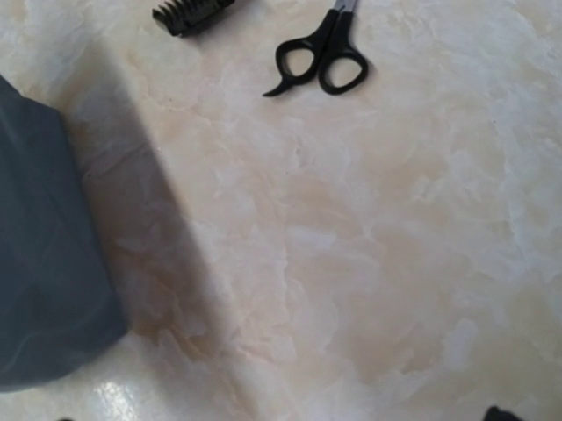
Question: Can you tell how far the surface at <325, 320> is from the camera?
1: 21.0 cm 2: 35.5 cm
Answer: 1

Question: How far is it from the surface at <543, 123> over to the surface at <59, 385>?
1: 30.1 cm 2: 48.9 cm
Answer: 1

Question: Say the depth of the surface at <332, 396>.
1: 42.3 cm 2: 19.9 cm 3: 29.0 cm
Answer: 2

